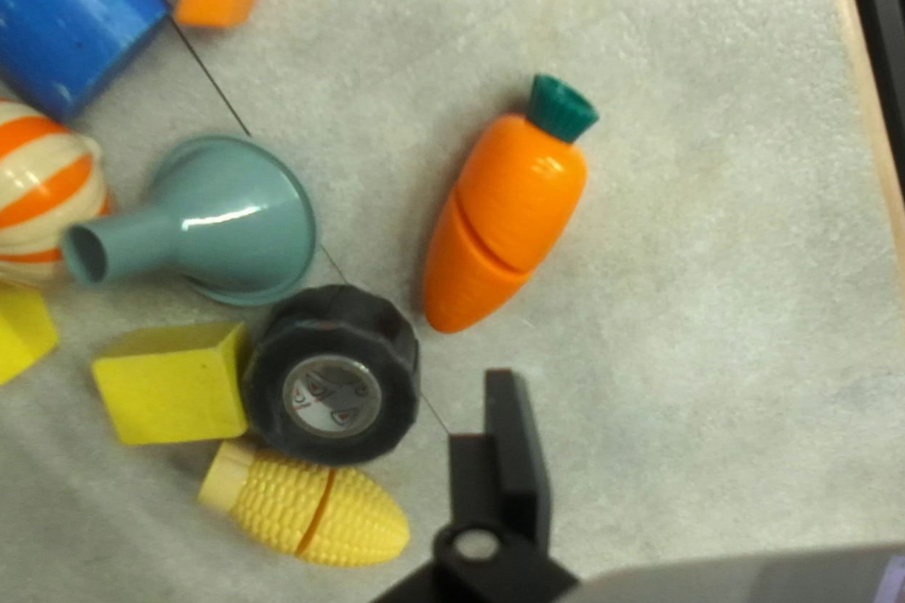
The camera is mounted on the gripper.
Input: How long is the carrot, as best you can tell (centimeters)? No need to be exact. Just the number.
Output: 8
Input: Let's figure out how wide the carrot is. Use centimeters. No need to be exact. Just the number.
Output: 3
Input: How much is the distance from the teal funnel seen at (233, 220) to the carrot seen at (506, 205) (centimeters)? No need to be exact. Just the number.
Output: 8
